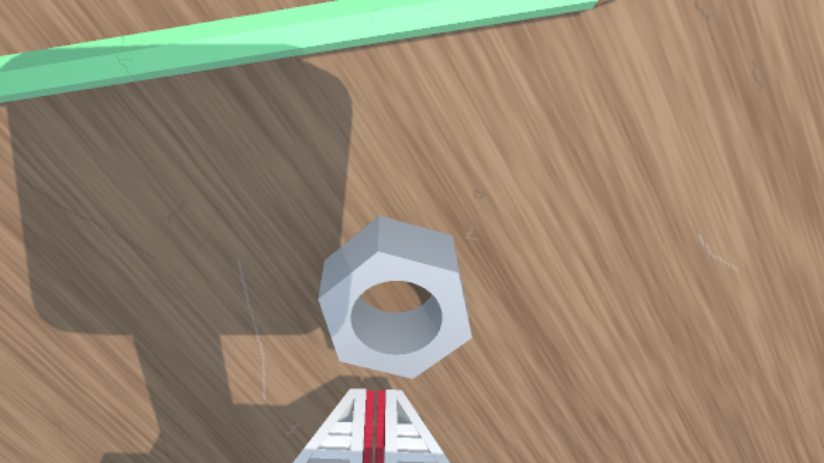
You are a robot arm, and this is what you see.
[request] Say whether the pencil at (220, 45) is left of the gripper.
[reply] Yes.
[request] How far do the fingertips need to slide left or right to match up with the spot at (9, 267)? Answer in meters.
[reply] Left by 0.07 m.
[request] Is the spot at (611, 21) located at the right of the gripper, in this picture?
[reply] Yes.
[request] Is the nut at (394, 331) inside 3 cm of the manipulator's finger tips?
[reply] Yes.
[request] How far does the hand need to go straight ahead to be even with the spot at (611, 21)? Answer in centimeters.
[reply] 1 cm.
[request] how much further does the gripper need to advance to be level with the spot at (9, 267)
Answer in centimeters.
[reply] 1 cm.
